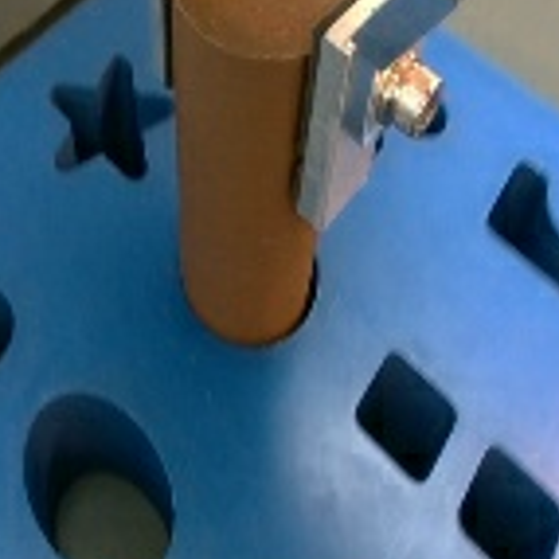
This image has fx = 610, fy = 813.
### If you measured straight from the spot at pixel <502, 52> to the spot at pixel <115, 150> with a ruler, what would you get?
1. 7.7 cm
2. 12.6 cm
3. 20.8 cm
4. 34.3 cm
3.

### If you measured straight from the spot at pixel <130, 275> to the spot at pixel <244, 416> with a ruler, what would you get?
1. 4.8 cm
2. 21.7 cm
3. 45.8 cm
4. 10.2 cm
1.

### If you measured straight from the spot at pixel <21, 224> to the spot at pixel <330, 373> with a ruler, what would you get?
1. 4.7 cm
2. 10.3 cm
2.

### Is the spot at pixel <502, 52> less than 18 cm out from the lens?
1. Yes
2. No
2.

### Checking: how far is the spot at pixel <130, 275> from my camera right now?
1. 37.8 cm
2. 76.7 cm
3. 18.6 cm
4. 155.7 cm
3.

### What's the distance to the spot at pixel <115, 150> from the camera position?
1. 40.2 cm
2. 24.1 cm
2.

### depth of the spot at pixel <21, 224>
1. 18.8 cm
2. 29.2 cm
1.

